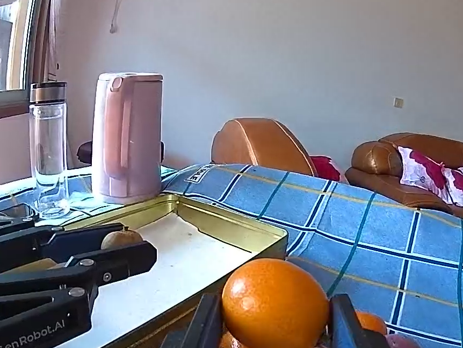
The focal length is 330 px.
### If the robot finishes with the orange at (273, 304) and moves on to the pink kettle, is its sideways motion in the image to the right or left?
left

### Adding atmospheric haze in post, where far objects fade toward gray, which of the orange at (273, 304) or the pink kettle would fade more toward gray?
the pink kettle

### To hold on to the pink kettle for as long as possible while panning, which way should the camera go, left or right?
left

